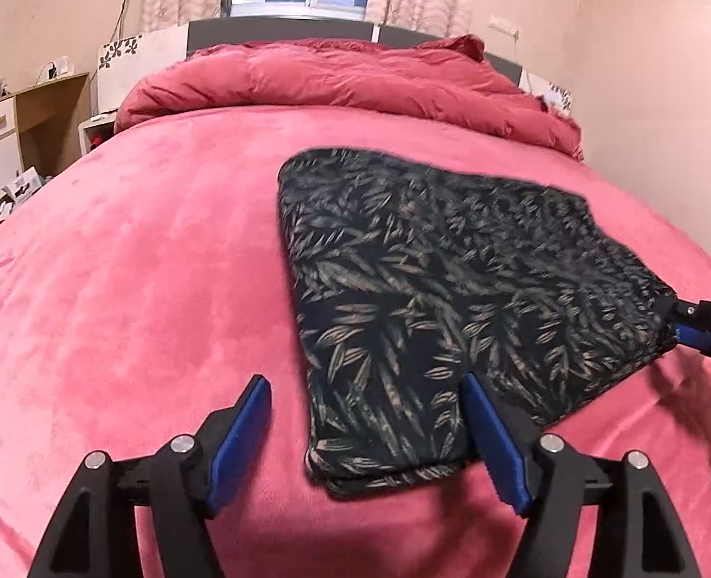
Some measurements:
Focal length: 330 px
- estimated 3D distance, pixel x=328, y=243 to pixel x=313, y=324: 4.9 centimeters
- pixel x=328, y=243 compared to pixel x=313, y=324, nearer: pixel x=313, y=324
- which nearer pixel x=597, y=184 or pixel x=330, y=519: pixel x=330, y=519
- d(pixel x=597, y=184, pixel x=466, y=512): 101.8 centimeters
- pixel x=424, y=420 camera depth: 9.8 centimeters
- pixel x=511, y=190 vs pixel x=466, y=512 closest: pixel x=466, y=512
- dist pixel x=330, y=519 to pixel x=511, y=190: 27.0 centimeters
